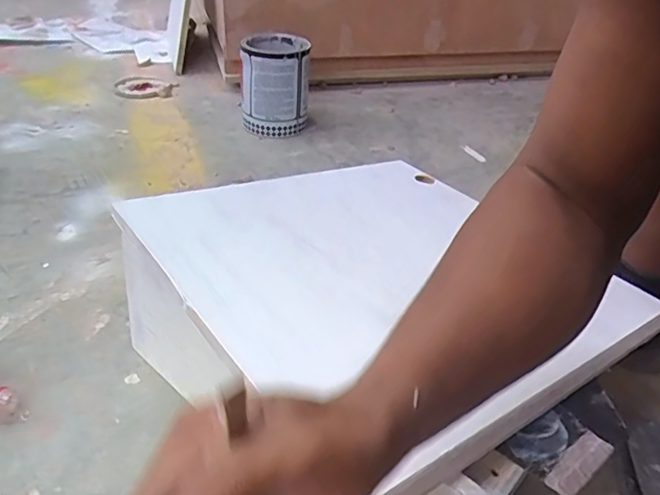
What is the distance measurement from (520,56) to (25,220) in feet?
4.565

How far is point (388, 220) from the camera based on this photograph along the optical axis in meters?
0.699

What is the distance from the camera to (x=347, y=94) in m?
1.547

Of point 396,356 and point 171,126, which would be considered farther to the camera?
point 171,126

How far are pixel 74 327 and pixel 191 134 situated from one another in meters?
0.666

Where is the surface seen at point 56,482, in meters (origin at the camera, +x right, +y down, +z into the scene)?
(-0.286, 0.245, 0.550)

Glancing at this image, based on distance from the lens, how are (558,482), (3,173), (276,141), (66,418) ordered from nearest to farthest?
(558,482) → (66,418) → (3,173) → (276,141)

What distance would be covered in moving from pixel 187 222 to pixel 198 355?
15.2 centimetres

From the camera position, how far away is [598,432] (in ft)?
1.528

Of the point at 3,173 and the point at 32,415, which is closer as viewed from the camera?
the point at 32,415

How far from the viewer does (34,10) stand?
2131 millimetres

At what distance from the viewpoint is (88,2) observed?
7.153ft

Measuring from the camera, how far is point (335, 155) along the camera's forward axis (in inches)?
49.08

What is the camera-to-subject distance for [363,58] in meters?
1.527

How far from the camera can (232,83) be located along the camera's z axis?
147.2 cm

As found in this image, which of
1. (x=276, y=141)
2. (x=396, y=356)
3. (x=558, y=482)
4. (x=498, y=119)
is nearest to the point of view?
(x=396, y=356)

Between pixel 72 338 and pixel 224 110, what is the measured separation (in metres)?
0.822

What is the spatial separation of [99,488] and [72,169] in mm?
715

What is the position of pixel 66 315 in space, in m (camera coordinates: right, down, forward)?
(-0.372, 0.095, 0.743)

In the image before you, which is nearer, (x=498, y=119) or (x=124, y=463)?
(x=124, y=463)

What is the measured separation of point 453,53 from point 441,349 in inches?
57.64

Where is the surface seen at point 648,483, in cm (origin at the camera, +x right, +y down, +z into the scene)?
(35.3, 26.2, 58.4)

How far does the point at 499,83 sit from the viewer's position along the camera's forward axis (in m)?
1.683
